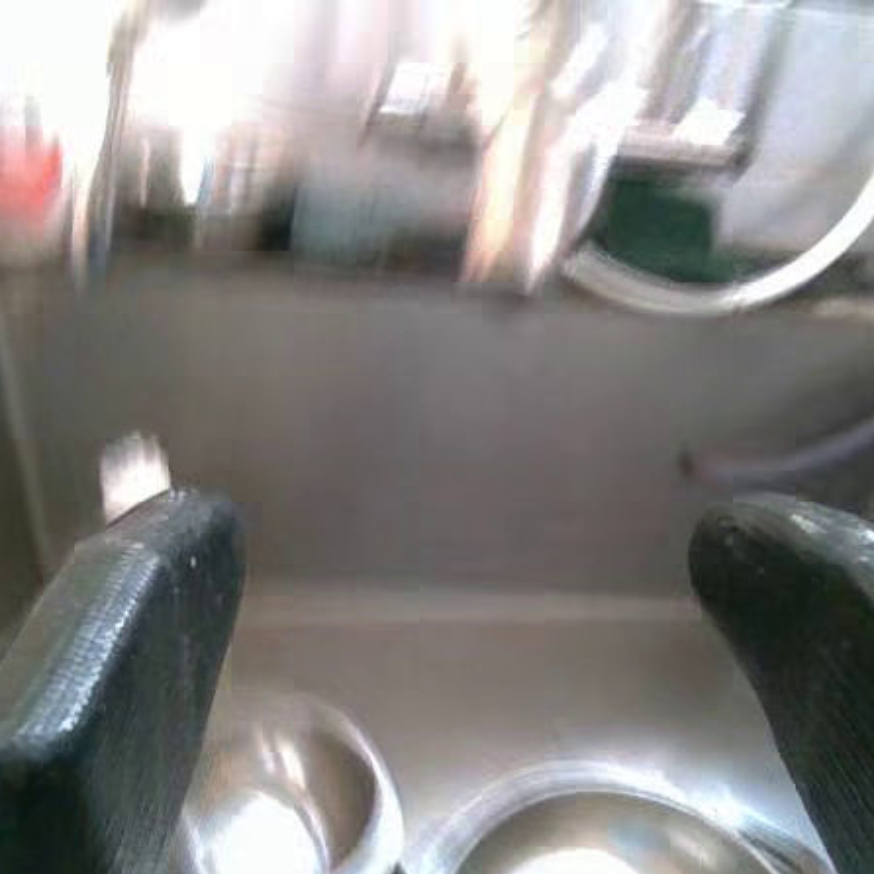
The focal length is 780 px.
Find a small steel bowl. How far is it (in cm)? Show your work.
Location: (565, 853)
Opposite edges: (426, 853), (759, 853)
Span in the image = 759 - 426 = 333 px
Real span ~ 15.0 cm
Distance from the camera = focal length * real span / span in the image = 780 * 15.0 / 333 = 35.1 cm
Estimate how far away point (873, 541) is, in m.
0.07
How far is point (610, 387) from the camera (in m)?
0.42
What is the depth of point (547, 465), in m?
0.44
